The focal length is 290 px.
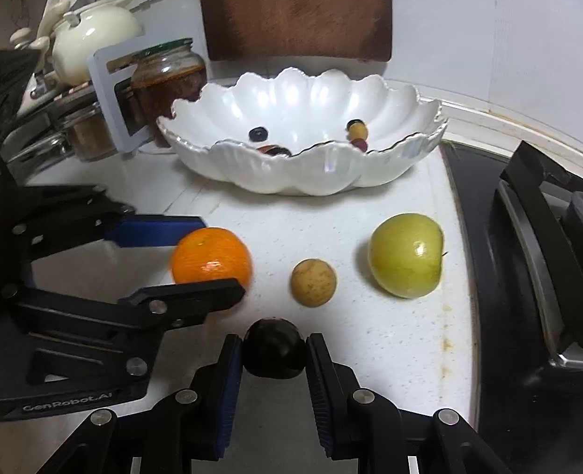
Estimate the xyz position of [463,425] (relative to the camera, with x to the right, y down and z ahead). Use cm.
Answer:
(5.0, 5.0, 5.7)

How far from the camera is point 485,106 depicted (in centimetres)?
32.4

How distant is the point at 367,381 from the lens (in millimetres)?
129

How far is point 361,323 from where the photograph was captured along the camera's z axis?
6.11 inches

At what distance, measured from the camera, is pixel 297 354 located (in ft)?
0.370

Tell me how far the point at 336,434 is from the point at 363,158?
156 millimetres

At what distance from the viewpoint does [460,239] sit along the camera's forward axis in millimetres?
200

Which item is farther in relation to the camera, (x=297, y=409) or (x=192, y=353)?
(x=192, y=353)

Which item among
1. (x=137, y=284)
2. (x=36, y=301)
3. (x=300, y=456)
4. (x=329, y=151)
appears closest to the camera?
(x=36, y=301)

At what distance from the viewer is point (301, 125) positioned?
0.356 m

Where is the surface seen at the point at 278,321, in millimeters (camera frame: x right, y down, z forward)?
(-5, 36, 121)

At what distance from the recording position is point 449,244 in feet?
0.649

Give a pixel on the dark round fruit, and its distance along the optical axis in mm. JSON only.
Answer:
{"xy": [275, 348], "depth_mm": 111}

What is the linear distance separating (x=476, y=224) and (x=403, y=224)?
0.371 ft

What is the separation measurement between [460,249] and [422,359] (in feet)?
0.324

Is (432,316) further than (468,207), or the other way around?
(468,207)

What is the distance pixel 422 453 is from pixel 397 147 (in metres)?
0.168

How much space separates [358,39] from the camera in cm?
30.4
